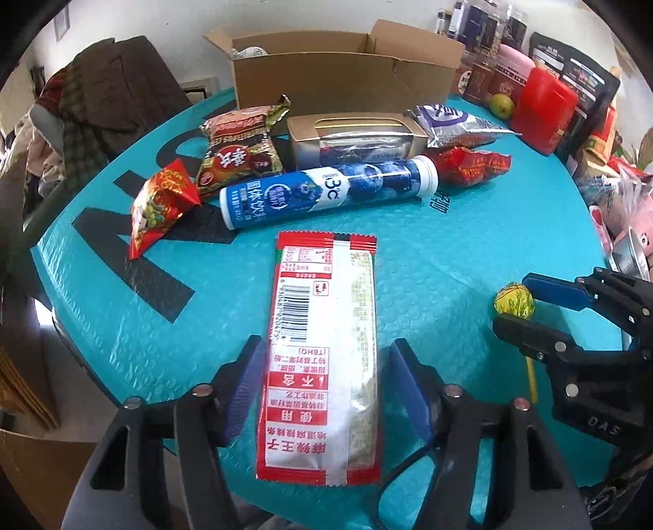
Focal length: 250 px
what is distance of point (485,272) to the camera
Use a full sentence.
The camera is separated from point (485,272) by 6.0 inches.
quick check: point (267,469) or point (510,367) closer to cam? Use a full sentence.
Point (267,469) and point (510,367) differ in depth, and the closer of them is point (267,469).
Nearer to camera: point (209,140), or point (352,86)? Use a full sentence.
Of point (209,140) and point (352,86), the lower depth value goes to point (209,140).
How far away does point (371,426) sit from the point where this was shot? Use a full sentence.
Point (371,426) lies at roughly 4.0 inches from the camera.
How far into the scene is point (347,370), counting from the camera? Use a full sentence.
The distance from the camera to point (347,370) is 4.4 inches.
